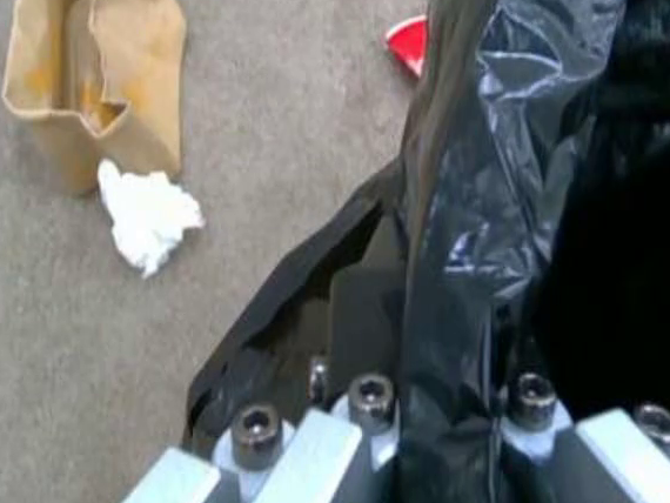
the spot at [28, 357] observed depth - 0.390 m.
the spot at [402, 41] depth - 0.521 m.
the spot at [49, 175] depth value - 0.433 m.
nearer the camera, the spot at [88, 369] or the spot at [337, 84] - The spot at [88, 369].
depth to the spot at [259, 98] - 0.489 m.
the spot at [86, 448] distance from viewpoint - 0.379 m.
